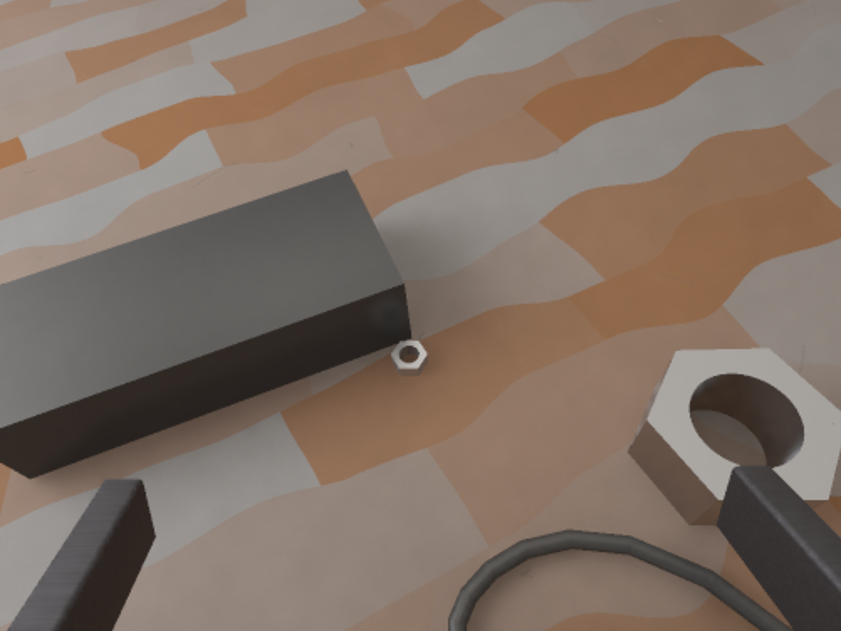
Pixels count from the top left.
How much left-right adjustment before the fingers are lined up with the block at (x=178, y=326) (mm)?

Left: 66 mm.

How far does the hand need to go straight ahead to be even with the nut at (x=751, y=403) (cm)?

4.2 cm.

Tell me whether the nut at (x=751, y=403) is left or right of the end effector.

Right.

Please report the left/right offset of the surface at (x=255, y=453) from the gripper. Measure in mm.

Left: 46 mm.

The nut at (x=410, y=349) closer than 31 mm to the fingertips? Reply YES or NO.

NO.

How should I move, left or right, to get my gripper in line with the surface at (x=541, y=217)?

Right.

